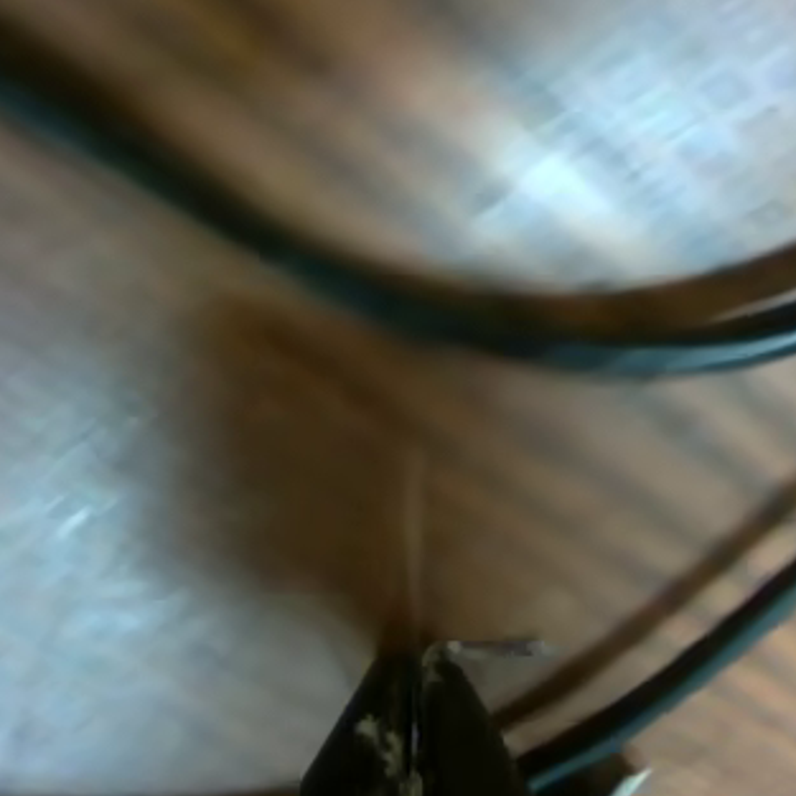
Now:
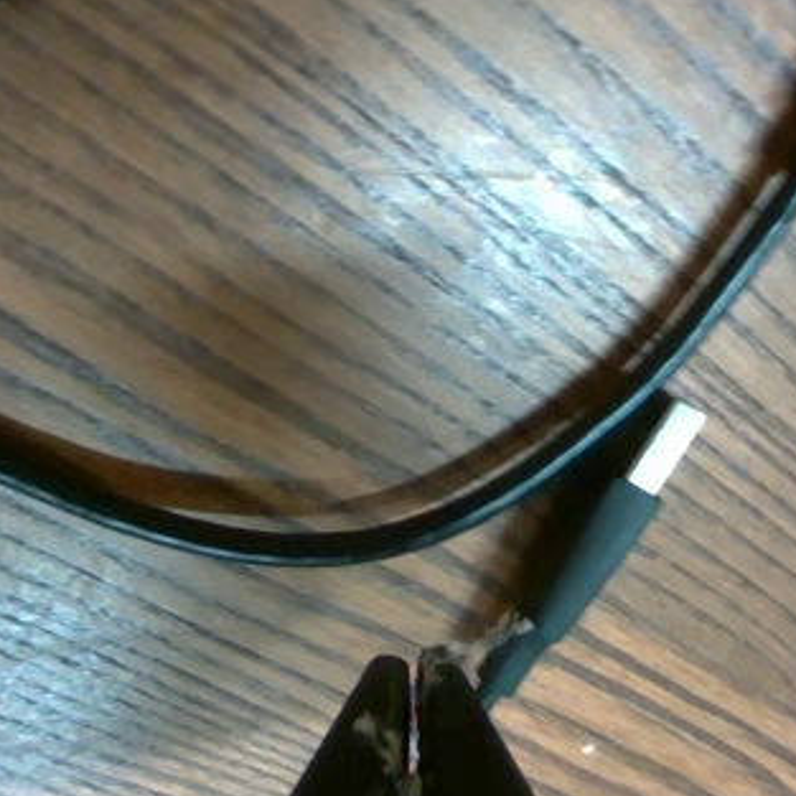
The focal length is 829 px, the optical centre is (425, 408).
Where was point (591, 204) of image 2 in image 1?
out of view
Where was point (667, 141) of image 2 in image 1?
out of view
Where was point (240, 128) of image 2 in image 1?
out of view
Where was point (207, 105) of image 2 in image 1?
out of view
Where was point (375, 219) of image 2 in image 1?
out of view
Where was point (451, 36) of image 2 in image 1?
out of view
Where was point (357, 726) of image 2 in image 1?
on the gripper
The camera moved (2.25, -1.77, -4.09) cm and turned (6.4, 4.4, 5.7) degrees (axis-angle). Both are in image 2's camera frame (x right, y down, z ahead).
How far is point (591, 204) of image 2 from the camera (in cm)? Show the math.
Same point in image 1: out of view, so can't triangulate
Depth by eye ~ 10.8 cm
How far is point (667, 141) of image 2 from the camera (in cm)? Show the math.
Same point in image 1: out of view, so can't triangulate
Depth by eye ~ 10.7 cm
